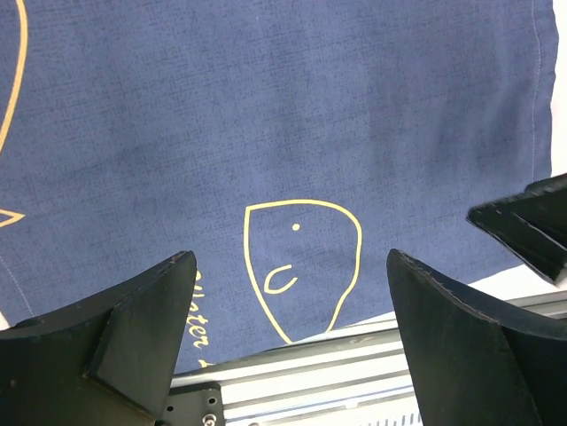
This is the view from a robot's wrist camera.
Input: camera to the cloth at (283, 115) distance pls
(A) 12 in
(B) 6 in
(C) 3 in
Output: (A)
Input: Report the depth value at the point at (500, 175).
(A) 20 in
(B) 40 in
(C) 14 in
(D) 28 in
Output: (C)
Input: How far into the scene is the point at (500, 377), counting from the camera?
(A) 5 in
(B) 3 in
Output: (B)
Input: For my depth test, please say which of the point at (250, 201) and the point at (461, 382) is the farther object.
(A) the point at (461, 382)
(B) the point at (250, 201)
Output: (B)
